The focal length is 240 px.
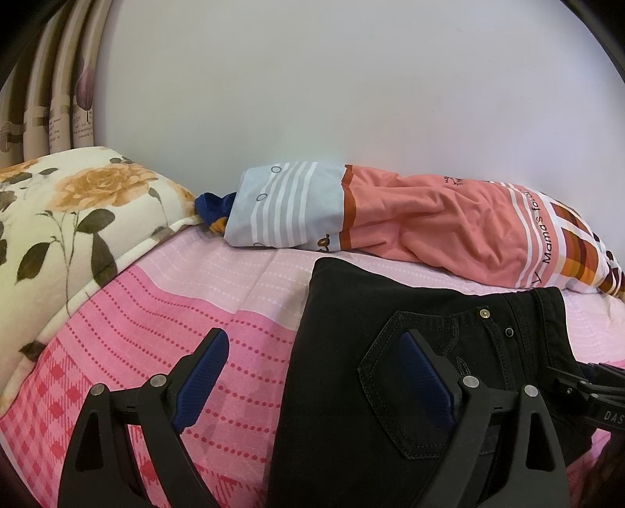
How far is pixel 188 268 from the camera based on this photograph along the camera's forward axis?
0.27m

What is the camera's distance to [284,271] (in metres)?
0.27

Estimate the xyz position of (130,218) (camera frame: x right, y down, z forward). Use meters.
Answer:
(-0.227, -0.058, 0.235)

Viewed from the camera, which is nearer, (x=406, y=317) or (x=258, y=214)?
(x=406, y=317)

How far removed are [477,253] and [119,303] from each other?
1.425 ft

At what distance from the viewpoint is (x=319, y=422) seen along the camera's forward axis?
0.11 m

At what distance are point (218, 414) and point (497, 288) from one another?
35.3 cm

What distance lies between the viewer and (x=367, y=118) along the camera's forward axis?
0.35 metres

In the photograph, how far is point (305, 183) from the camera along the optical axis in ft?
1.02

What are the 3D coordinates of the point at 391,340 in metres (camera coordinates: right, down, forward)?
(0.052, 0.049, 0.148)

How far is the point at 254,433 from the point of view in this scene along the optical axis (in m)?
0.12

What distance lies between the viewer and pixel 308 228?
0.29 m

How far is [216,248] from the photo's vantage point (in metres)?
0.31

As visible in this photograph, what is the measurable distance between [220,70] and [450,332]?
0.55 metres

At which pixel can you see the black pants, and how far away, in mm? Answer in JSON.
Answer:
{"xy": [384, 378], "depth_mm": 129}

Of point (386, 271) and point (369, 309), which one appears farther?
point (386, 271)

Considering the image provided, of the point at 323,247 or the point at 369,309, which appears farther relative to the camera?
the point at 323,247

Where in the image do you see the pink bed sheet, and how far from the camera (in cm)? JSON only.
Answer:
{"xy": [164, 312], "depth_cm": 20.3}

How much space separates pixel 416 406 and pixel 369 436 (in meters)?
0.03
